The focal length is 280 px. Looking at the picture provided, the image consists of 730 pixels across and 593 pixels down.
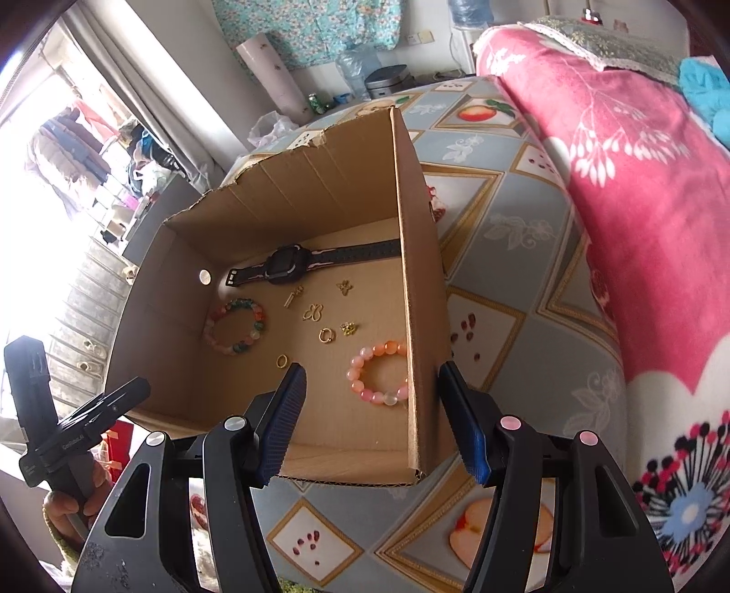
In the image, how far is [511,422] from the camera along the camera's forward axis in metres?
0.071

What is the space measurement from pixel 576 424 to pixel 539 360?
0.052 m

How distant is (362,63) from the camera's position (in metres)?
1.268

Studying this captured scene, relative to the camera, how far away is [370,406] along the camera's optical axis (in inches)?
7.65

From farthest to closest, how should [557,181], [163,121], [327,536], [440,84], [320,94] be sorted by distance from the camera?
1. [320,94]
2. [163,121]
3. [440,84]
4. [557,181]
5. [327,536]

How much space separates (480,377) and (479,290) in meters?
0.066

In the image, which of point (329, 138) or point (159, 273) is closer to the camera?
point (329, 138)

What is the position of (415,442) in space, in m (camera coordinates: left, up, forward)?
(-0.014, -0.045, 0.080)

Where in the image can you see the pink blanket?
(639,205)

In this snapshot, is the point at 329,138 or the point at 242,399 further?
the point at 242,399

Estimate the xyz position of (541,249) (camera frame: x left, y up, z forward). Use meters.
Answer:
(-0.132, 0.040, 0.189)

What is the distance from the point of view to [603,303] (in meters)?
0.156

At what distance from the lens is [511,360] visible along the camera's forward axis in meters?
0.169

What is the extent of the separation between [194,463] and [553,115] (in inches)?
18.01

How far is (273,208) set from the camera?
26.0 cm

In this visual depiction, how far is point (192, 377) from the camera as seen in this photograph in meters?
0.273

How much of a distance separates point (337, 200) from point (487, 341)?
0.181m

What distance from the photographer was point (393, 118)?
0.166 metres
